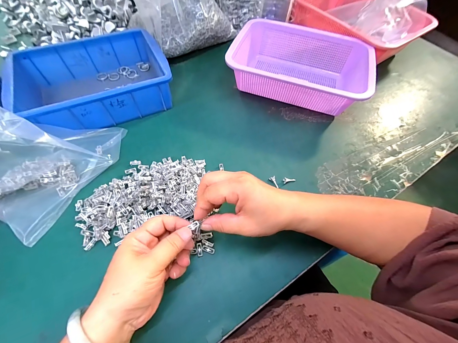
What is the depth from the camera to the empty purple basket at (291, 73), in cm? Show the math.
Edges: (226, 51), (375, 88)
Actual size across the line of sight ~ 32.1 cm
Size in pixels = sqrt((375 - 226)**2 + (88 - 51)**2) = 154 px
Focal length ~ 210 px
Distance from the camera = focal length * actual size / size in pixels = 210 * 32.1 / 154 = 43.8 cm
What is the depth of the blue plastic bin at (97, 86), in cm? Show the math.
Edges: (2, 101), (170, 68)
Actual size across the line of sight ~ 31.4 cm
Size in pixels = sqrt((170 - 2)**2 + (101 - 68)**2) = 171 px
Distance from the camera = focal length * actual size / size in pixels = 210 * 31.4 / 171 = 38.6 cm
